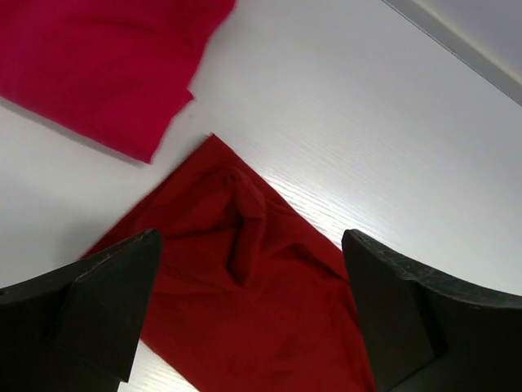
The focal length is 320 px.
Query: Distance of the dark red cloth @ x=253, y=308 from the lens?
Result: 248mm
